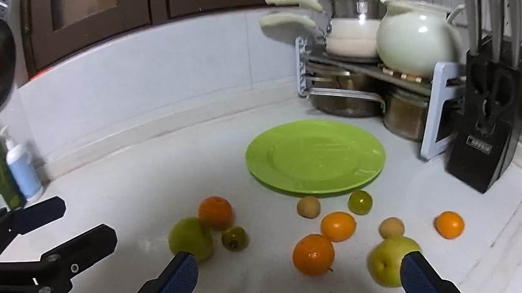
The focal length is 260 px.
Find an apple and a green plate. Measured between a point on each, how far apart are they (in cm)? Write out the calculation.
Apple: pixel (383, 261), depth: about 21.3 cm
Green plate: pixel (300, 157), depth: about 41.5 cm
Offset across the image: about 13.1 cm
Depth offset = 41.5 - 21.3 = 20.2 cm
Straight-line distance = sqrt(offset across the image^2 + depth offset^2) = sqrt(13.1^2 + 20.2^2) = 24.1 cm
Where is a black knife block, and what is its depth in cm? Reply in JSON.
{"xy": [482, 151], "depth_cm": 30.6}
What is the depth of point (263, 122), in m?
0.55
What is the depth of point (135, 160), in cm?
44.6
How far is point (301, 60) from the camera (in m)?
0.60
